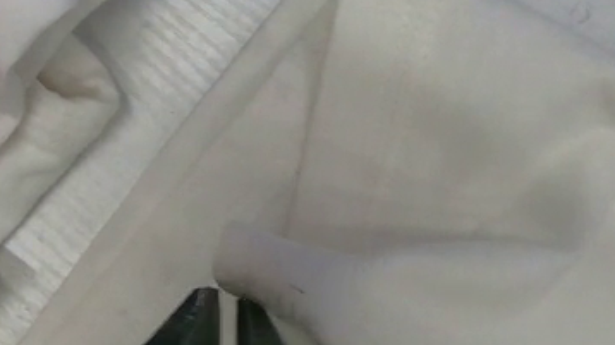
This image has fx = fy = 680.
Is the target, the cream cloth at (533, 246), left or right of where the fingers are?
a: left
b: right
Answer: b
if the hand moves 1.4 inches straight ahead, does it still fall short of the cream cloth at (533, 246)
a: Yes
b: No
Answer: b
